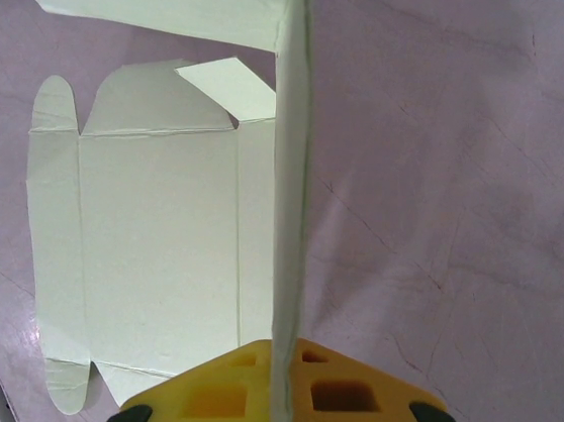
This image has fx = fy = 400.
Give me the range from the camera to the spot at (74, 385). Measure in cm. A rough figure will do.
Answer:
25 centimetres.
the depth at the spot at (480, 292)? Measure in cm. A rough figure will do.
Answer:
26 centimetres.
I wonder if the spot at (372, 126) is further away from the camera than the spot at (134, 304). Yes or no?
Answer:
Yes.
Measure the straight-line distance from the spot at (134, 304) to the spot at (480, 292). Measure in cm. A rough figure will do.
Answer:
22 centimetres.
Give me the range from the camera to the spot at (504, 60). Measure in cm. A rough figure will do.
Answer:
30 centimetres.
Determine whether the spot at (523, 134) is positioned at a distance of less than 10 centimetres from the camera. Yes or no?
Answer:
No.
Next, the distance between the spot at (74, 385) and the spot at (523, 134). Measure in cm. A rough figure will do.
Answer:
35 centimetres.
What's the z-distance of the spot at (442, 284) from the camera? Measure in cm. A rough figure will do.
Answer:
27 centimetres.
